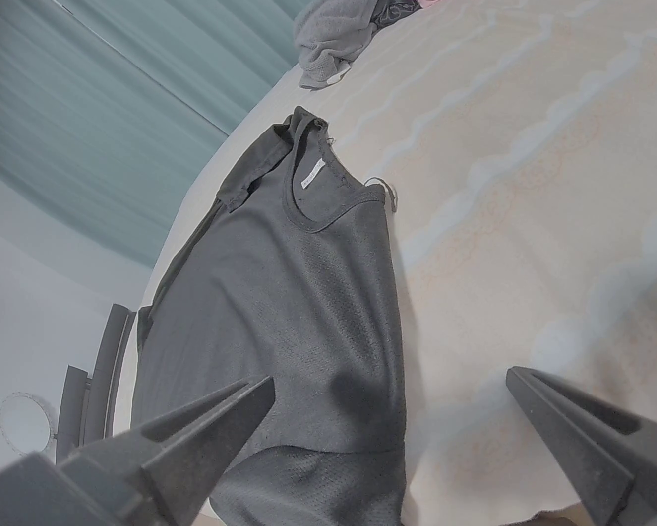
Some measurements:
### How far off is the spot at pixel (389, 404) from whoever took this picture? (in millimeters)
94 millimeters

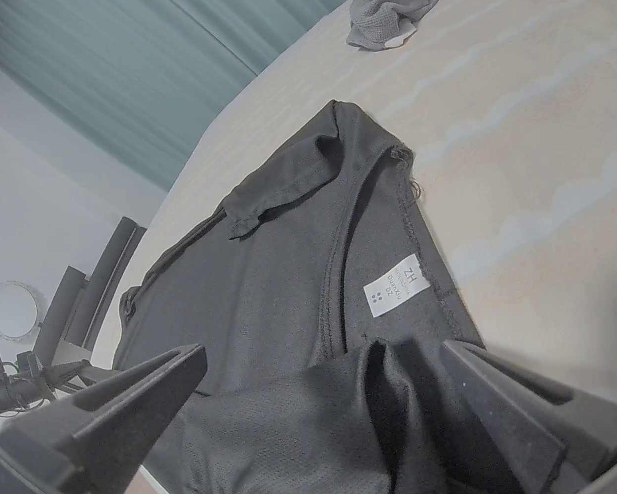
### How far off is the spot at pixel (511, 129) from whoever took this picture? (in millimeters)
109 millimeters

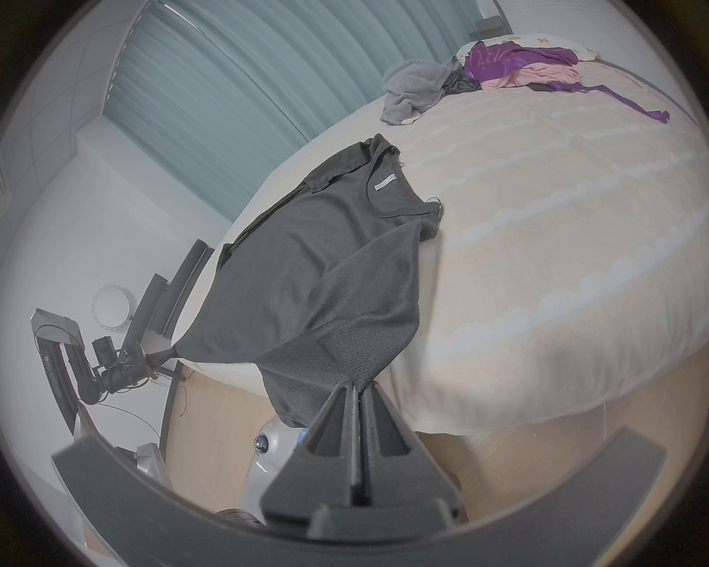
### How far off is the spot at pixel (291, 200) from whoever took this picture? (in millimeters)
426 millimeters

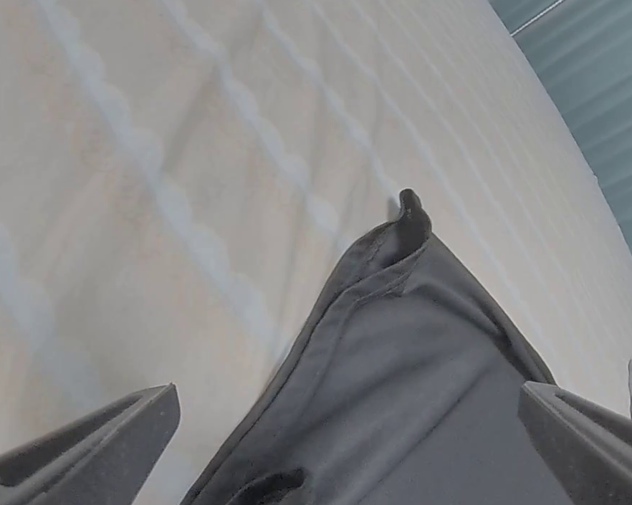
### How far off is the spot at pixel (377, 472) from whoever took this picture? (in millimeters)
187 millimeters

